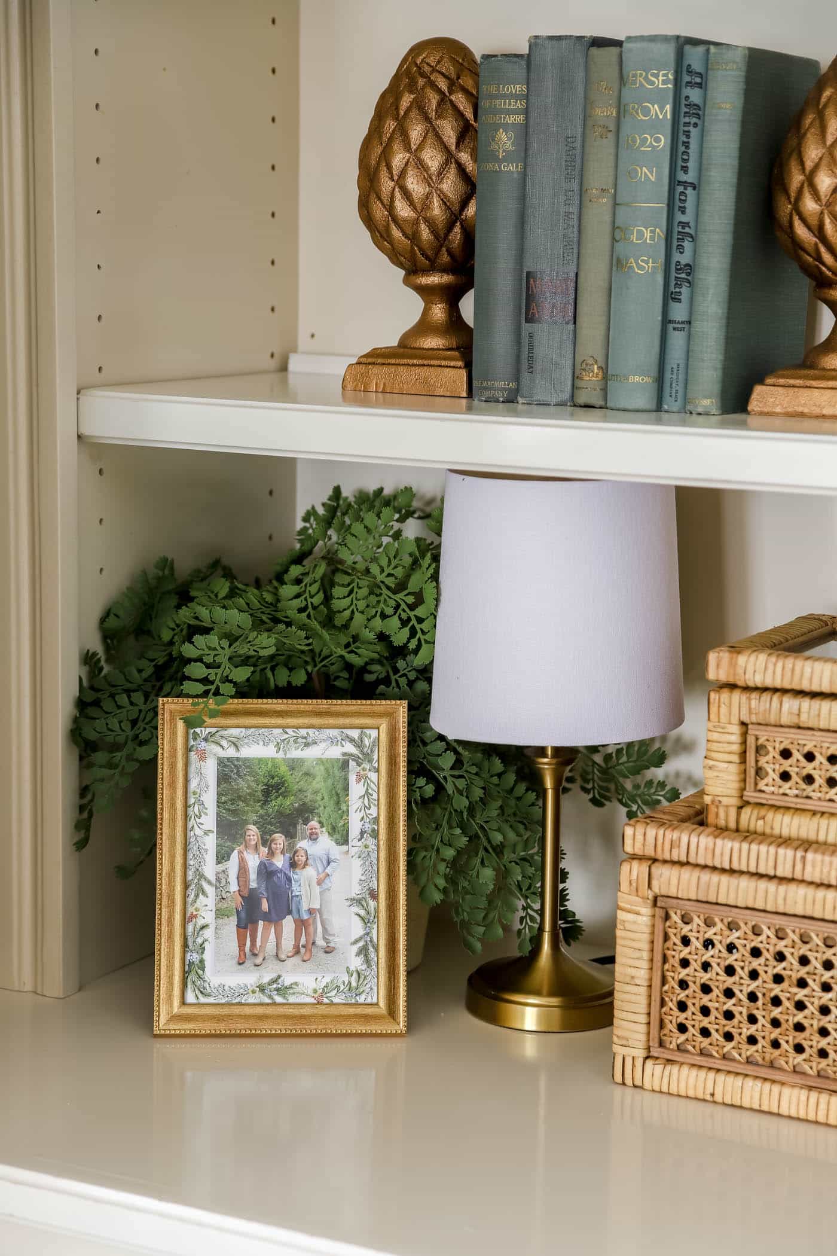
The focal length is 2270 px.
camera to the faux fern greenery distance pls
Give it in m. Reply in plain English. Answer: It's 1.47 m away.
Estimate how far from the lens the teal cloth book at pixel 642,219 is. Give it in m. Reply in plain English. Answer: It's 1.32 m away.
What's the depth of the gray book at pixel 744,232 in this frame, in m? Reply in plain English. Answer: Roughly 1.33 m from the viewpoint.
